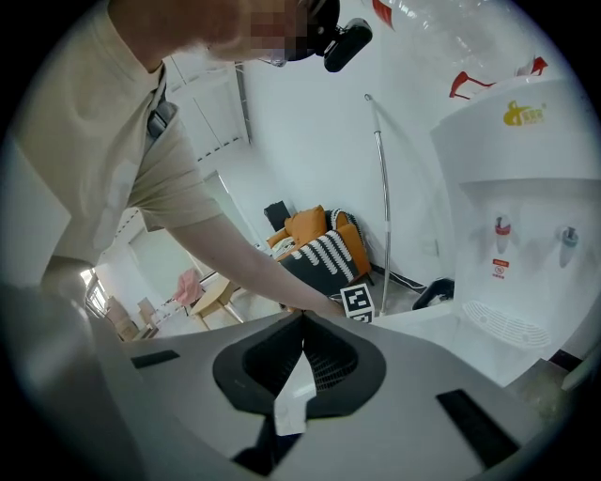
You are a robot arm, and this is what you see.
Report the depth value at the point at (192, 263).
299 cm.
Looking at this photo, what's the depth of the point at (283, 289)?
30 cm.
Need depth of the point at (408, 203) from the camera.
53 cm.
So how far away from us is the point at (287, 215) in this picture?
255 cm.
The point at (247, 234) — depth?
321 cm.
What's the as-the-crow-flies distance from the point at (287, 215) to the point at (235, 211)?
143 cm.
